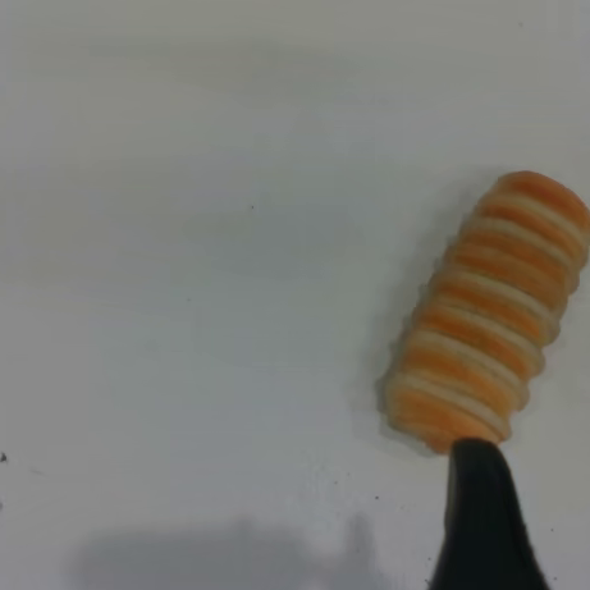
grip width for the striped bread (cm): 5
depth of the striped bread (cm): 31
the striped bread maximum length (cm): 12
